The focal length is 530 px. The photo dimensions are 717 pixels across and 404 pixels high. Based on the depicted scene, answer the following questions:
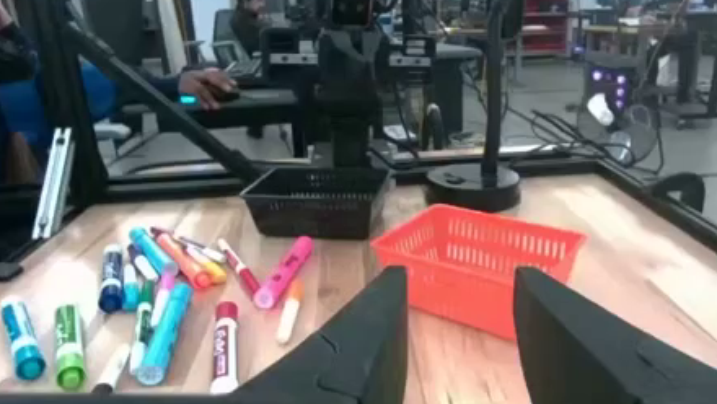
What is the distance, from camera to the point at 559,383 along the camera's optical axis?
0.256ft

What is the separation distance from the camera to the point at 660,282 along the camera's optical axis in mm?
460

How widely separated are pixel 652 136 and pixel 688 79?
1196 mm

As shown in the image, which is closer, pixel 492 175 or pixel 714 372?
pixel 714 372

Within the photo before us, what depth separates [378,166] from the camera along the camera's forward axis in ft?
2.406

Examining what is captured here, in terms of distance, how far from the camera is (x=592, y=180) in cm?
72.9

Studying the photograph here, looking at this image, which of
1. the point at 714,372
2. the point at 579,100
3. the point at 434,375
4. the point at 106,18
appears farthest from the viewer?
the point at 579,100

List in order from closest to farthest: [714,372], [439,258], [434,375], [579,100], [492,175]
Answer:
[714,372], [434,375], [439,258], [492,175], [579,100]

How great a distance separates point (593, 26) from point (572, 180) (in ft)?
12.996

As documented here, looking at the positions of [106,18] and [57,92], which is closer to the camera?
[57,92]

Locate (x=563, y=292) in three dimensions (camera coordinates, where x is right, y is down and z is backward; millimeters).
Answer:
(35, 16, -88)

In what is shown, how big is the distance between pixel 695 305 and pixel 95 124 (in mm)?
742

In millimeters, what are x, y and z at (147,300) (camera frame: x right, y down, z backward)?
(-183, 86, -483)

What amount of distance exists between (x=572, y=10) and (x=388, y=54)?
4.355m

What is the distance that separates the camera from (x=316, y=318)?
1.475 feet

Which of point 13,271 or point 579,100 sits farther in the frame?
point 579,100

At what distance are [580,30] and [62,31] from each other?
14.477 ft

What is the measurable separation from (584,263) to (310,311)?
269mm

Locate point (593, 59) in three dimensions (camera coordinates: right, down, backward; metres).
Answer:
(1.760, -1.065, -3.767)

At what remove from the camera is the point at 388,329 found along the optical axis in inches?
3.03

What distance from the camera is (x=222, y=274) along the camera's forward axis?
518 millimetres

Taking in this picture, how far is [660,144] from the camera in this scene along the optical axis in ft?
11.440

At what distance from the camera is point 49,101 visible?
70.2 centimetres
